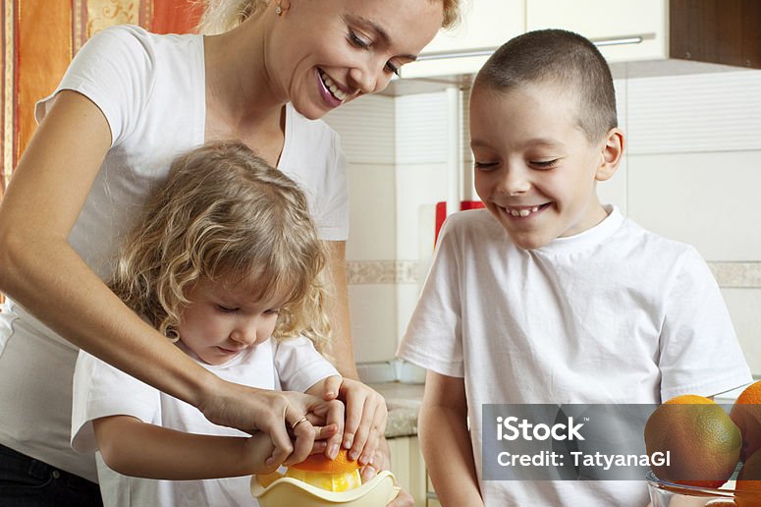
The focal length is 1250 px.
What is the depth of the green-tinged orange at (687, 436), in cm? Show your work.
Endpoints: (644, 441), (742, 441)
True size: about 7.6 cm
Apparent size = 742 - 644 = 98 px
Distance = focal length * true size / apparent size = 1250 * 7.6 / 98 = 96.9 cm
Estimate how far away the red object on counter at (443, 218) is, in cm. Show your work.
Endpoints: (434, 245), (483, 204)
True size: about 15.7 cm
Apparent size = sqrt((483 - 434)^2 + (245 - 204)^2) = 64 px
Distance = focal length * true size / apparent size = 1250 * 15.7 / 64 = 306.6 cm
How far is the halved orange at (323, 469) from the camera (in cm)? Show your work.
Endpoints: (285, 476), (358, 464)
True size: about 6.2 cm
Apparent size = sqrt((358 - 285)^2 + (476 - 464)^2) = 74 px
Distance = focal length * true size / apparent size = 1250 * 6.2 / 74 = 104.7 cm
